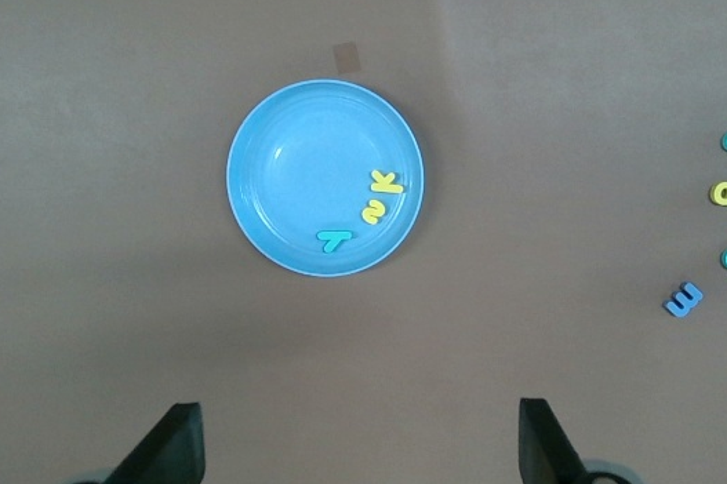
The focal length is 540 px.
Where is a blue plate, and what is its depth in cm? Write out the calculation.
Pixel: (324, 141)
Opposite edges: (325, 80), (325, 276)
Span in pixels = 276 - 80 = 196 px
Real span ≈ 19.8 cm
Depth = focal length * real span / span in pixels = 540 * 19.8 / 196 = 54.6 cm
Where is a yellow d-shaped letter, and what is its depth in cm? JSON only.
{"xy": [726, 192], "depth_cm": 55.8}
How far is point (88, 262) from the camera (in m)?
0.570
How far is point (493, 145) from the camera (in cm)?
55.6
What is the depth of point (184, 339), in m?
0.581
